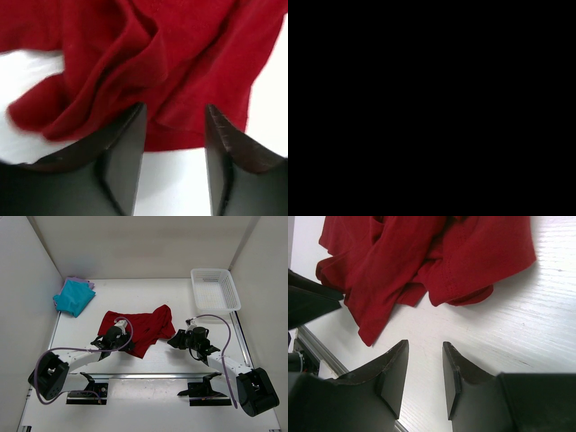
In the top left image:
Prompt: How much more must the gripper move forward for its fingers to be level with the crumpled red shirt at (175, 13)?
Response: 36 millimetres

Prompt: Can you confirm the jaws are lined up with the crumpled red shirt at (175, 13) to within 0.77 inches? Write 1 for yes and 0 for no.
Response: 0

